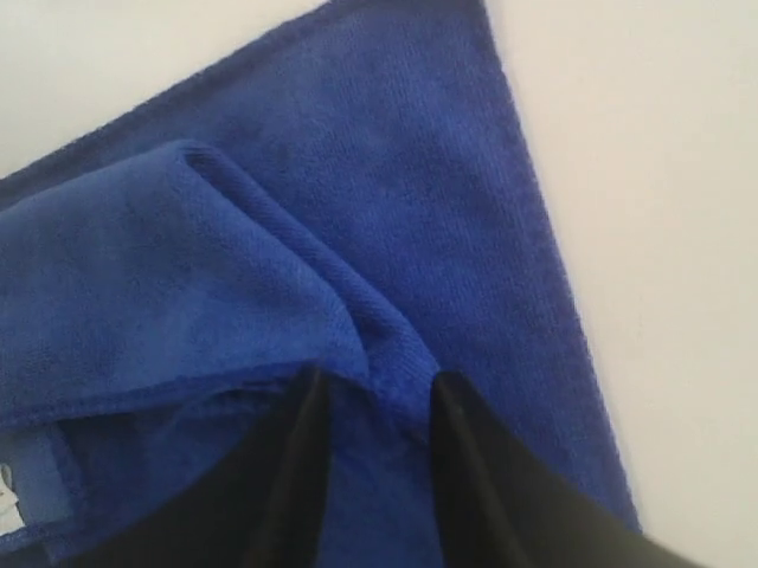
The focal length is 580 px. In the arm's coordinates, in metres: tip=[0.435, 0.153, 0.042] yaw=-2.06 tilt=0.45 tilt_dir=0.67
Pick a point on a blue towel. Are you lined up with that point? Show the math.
Blue towel: at (325, 201)
Going straight down, the gripper lands at: (398, 390)
Error right in the picture ≈ -0.028 m
Error up in the picture ≈ 0.040 m
Picture right, in the arm's axes = (cos(yaw), sin(yaw)) = (cos(-2.06), sin(-2.06)) = (-0.470, -0.883)
Picture up, in the arm's axes = (-sin(yaw), cos(yaw)) = (0.883, -0.470)
Move = error right × picture right + error up × picture up = -0.028 × (-0.470, -0.883) + 0.040 × (0.883, -0.470) = (0.048, 0.006) m
Target = tip + move = (0.435, 0.153) + (0.048, 0.006) = (0.483, 0.159) m
Distance to move = √(0.048² + 0.006²) = 0.048 m
Lined up (within 0.02 m)? 0.048 ≥ 0.02, so no
